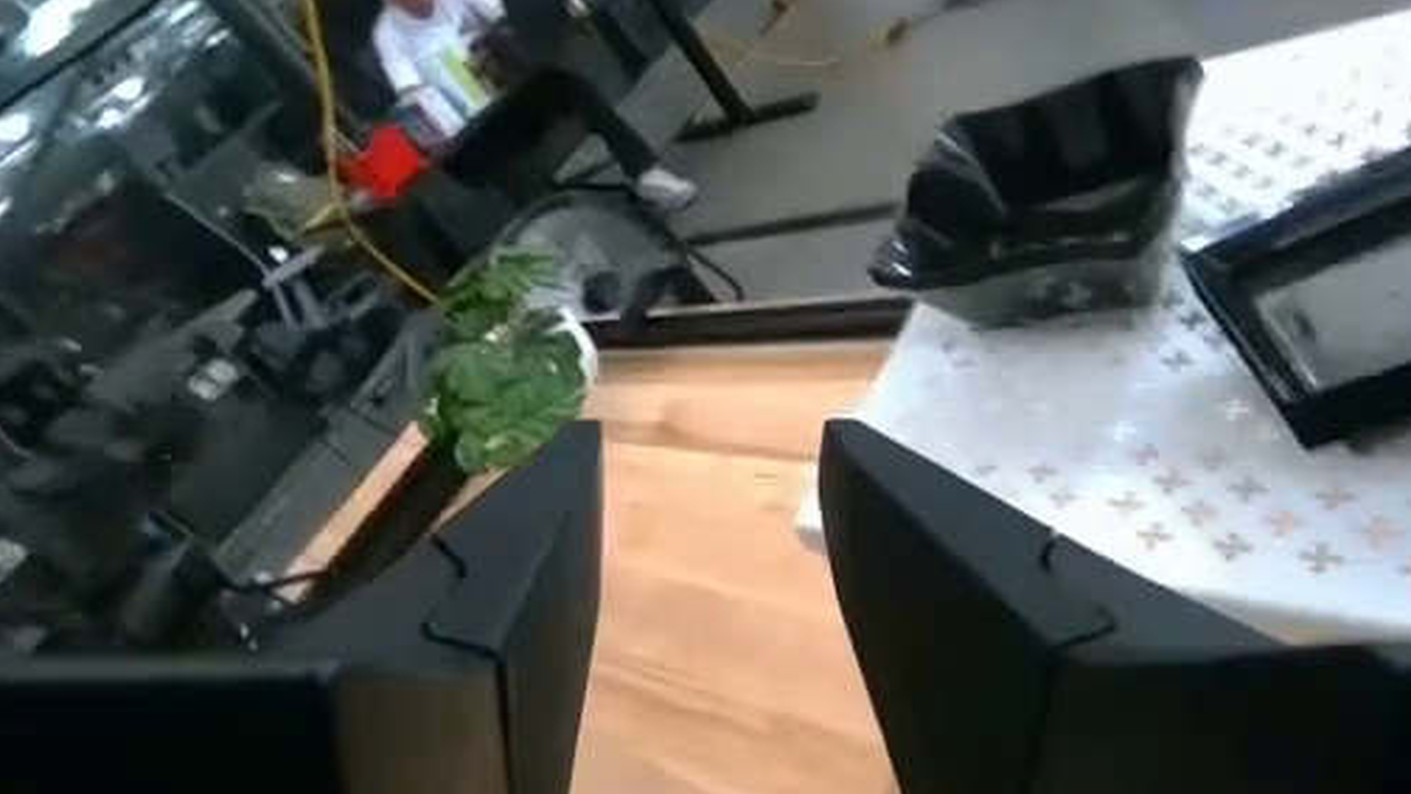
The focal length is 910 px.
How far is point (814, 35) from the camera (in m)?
3.65
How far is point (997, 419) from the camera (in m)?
0.26
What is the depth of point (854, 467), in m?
0.09
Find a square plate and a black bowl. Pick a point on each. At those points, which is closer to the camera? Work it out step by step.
Square plate: at (1378, 298), depth ≈ 20.0 cm
Black bowl: at (1042, 186), depth ≈ 31.1 cm
Comparison: 20.0 < 31.1
Answer: square plate
